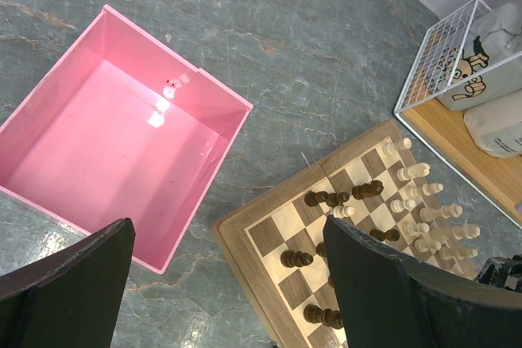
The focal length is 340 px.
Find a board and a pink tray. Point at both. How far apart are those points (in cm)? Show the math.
Board: at (272, 226), depth: about 35.1 cm
Pink tray: at (106, 150), depth: about 32.4 cm
Gap in the image plane: about 17.7 cm
Depth gap = 35.1 - 32.4 = 2.7 cm
Distance = sqrt(gap in the image plane^2 + depth gap^2) = sqrt(17.7^2 + 2.7^2) = 17.9 cm
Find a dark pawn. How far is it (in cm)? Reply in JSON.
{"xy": [293, 257], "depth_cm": 32.5}
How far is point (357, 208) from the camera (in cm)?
39.7
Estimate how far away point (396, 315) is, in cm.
8.5
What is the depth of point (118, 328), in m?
0.301
